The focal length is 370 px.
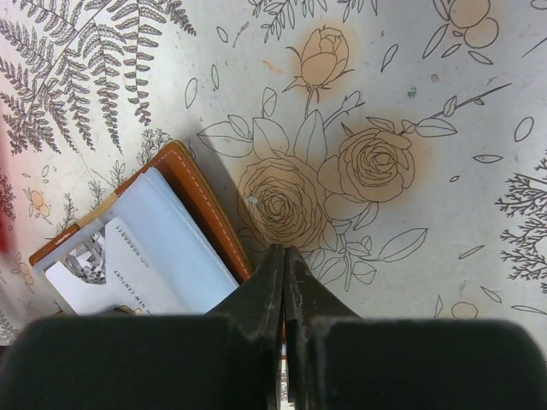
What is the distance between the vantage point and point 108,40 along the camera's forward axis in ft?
0.519

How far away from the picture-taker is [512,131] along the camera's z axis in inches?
4.15

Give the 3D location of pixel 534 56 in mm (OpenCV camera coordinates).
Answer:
(71, -41, 98)

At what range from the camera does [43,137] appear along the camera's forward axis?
19.6 centimetres

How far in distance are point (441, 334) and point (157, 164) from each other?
0.134m

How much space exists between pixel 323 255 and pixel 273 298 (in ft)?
0.194

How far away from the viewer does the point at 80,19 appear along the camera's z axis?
0.161m

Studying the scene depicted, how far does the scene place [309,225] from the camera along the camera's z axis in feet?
0.472

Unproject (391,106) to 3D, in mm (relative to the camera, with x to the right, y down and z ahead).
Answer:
(38, -32, 118)

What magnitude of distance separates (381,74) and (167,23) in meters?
0.085

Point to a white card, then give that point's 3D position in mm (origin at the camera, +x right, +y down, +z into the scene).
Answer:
(122, 260), at (-69, 26, 170)

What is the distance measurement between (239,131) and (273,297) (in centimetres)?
7.6

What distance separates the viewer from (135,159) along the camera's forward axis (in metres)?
0.173

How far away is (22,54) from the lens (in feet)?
0.600

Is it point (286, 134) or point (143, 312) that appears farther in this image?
point (143, 312)

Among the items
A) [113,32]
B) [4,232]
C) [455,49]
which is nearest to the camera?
[455,49]

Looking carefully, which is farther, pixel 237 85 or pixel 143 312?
pixel 143 312

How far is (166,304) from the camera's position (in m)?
0.170
